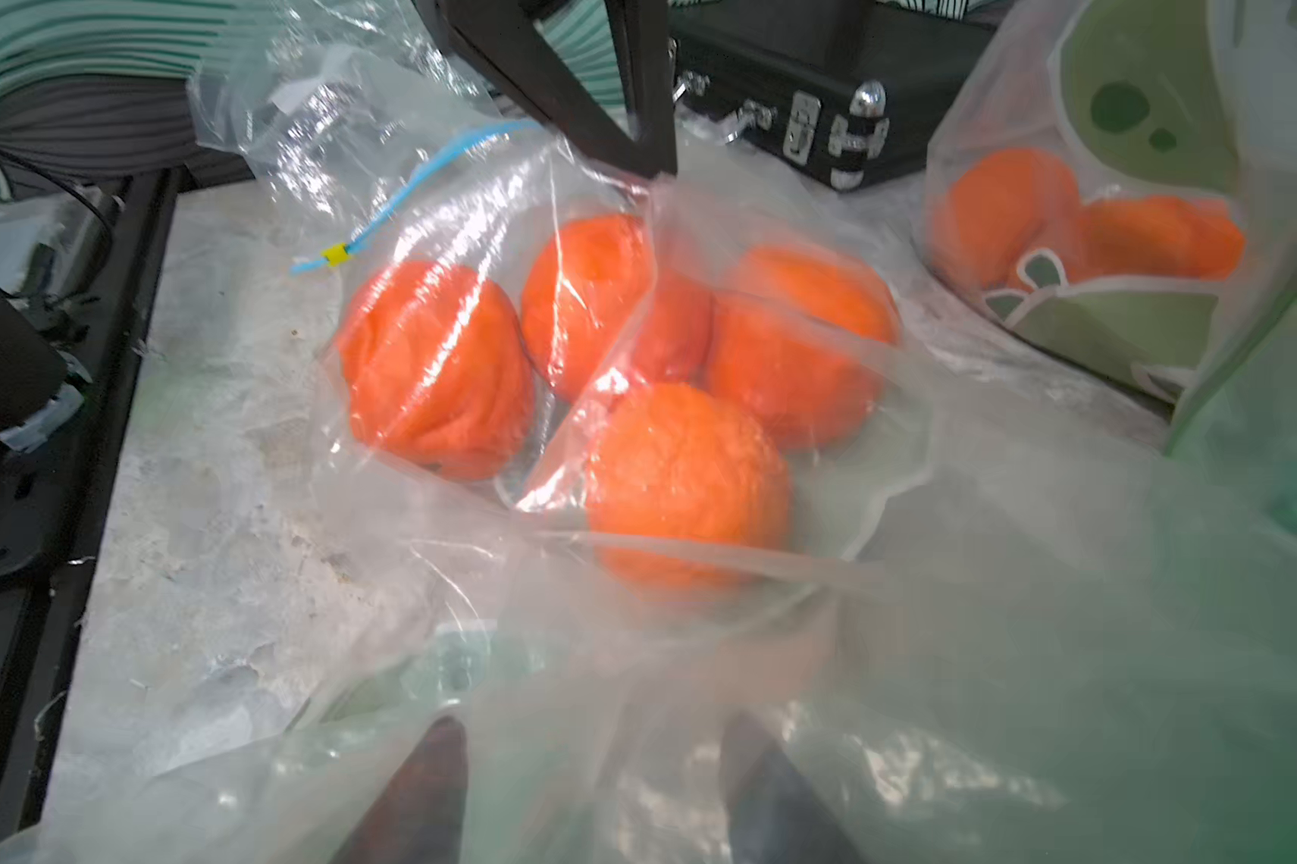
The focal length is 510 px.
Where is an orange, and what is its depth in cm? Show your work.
Position in the image: (435, 367)
Endpoints: (348, 385), (525, 357)
Size in the image = sqrt((525 - 348)^2 + (385 - 357)^2) = 179 px
Physical size: about 6.1 cm
Distance from the camera = focal length * physical size / size in the image = 510 * 6.1 / 179 = 17.4 cm
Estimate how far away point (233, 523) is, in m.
0.22
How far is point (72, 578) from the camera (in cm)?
20.3
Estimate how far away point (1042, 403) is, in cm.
25.0
